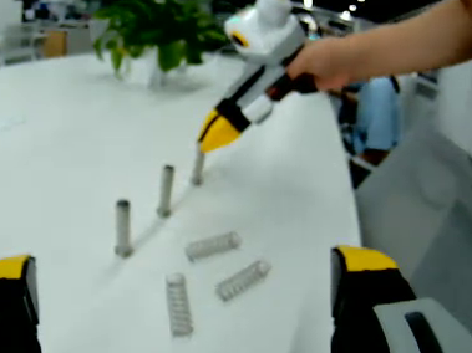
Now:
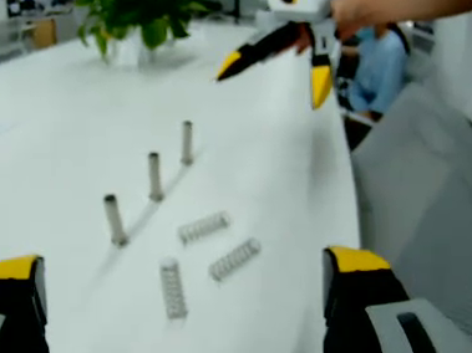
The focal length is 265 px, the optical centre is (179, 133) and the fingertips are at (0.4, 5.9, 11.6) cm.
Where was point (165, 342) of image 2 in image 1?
out of view
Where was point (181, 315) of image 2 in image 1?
[186, 333]
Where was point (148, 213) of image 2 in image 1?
[155, 227]
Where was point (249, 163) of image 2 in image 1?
[258, 190]
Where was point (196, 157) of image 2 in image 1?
[205, 178]
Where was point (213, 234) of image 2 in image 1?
[221, 254]
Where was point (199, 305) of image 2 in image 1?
[205, 323]
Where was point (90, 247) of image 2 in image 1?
[93, 253]
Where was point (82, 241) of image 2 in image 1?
[85, 245]
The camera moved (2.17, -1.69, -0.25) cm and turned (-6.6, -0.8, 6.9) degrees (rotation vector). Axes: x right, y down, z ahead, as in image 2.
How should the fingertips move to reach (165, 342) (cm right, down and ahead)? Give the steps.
Match in image 1: out of view, so can't triangulate
Estimated depth ≈ 14.8 cm
Right of the camera ≈ -1.1 cm
Down from the camera ≈ 15.2 cm
From the fingertips = (right, down, depth) − fingertips = (-1.1, 15.2, 14.8) − (0.4, 5.9, 11.6) = (-1.5, 9.3, 3.2) cm
If I closed now, would that point be between the fingertips? no
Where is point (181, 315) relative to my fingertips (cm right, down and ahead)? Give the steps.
Match in image 1: (186, 333)
Lens distortion: too large to triangulate
Estimated depth ≈ 16.8 cm
Right of the camera ≈ 0.1 cm
Down from the camera ≈ 14.0 cm
From the fingertips = (right, down, depth) − fingertips = (0.1, 14.0, 16.8) − (0.4, 5.9, 11.6) = (-0.3, 8.1, 5.2) cm
If I closed now, would that point be between the fingertips? no
